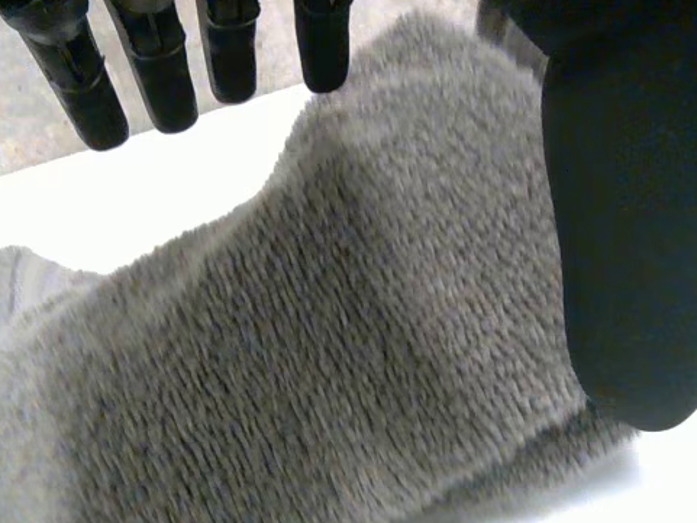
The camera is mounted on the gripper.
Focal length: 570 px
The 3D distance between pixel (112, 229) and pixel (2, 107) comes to 29.1 cm.
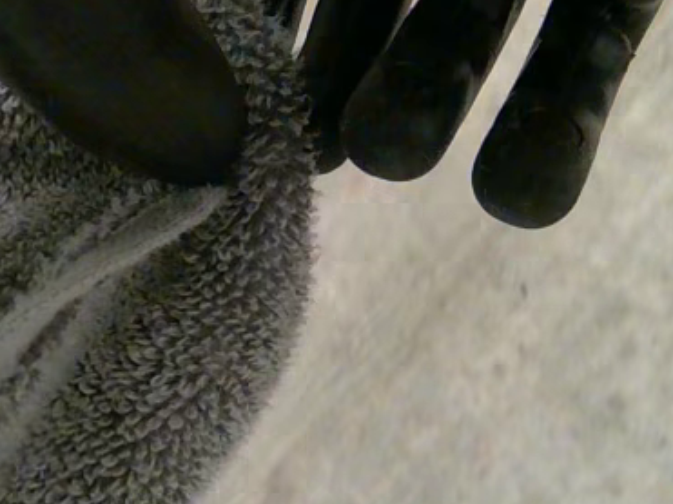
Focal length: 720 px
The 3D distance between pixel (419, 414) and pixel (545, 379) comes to 12.3 cm.
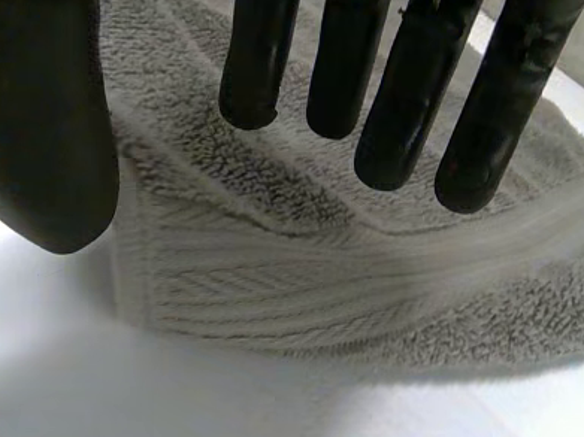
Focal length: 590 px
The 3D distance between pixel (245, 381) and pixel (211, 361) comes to 0.9 cm.
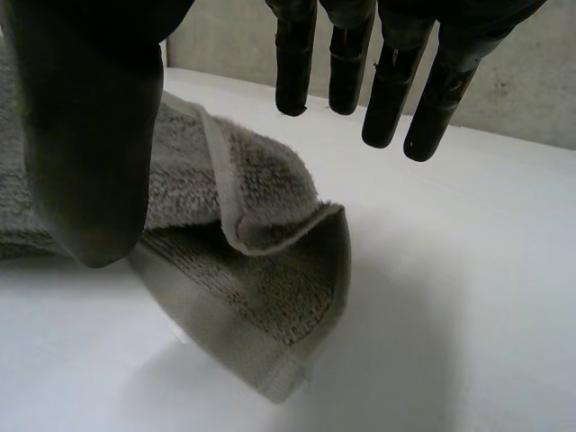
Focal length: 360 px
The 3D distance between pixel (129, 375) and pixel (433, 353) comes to 13.4 cm.
